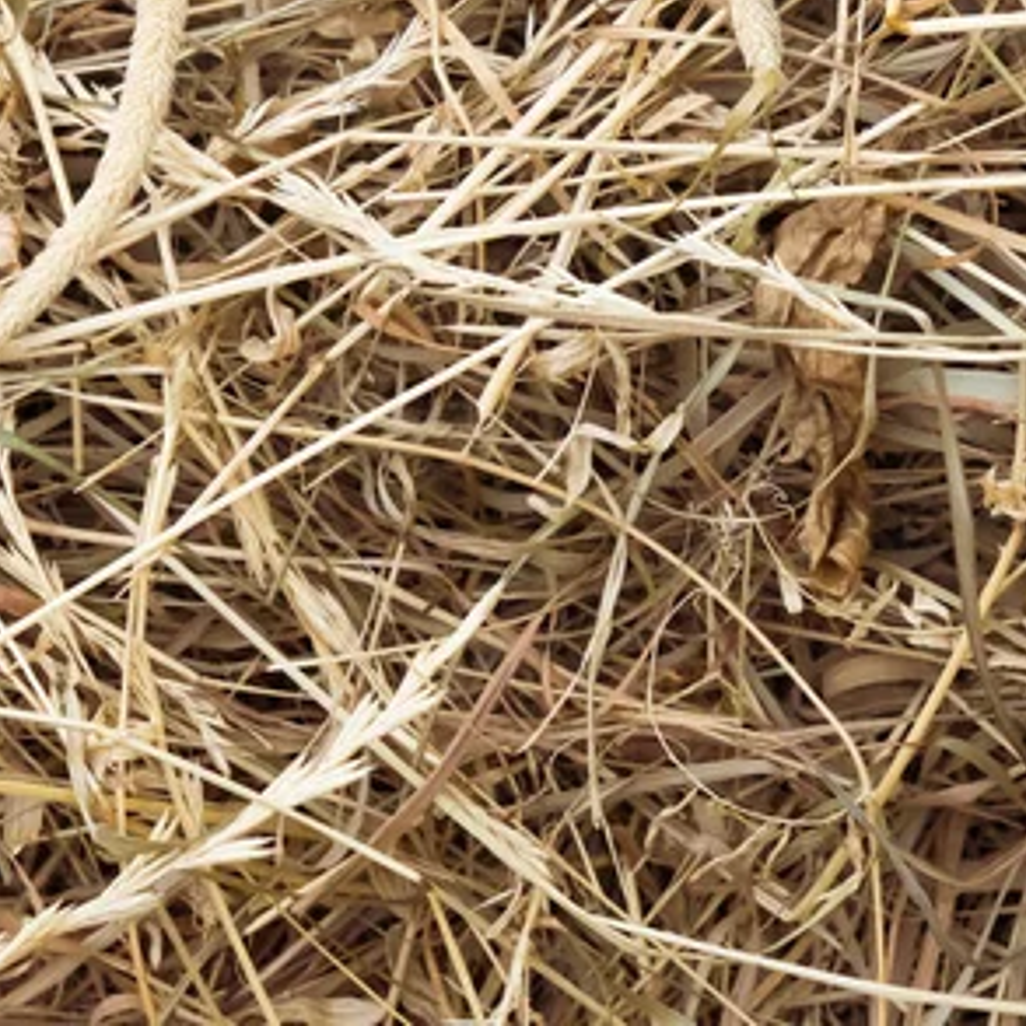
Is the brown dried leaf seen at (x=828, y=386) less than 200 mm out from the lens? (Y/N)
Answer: N.
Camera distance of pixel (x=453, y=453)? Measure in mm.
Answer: Approx. 572 mm.
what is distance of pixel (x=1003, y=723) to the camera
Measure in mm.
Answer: Approx. 557 mm.
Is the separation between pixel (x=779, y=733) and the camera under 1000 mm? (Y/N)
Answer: Y.
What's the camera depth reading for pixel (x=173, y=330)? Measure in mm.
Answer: Approx. 580 mm.
